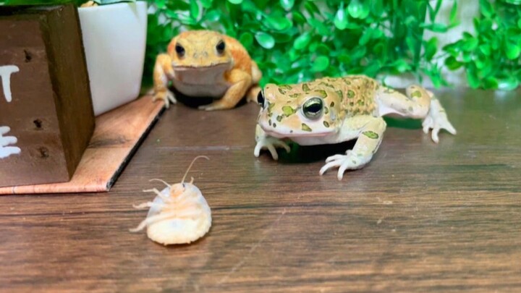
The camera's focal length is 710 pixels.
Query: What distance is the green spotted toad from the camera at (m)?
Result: 0.262 m
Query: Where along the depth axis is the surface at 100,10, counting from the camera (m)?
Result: 0.289 m
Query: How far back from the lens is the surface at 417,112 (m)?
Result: 0.293 m
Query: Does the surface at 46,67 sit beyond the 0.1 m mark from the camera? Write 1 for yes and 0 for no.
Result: 1
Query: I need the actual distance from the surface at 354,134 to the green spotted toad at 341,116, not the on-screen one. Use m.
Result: 0.010 m
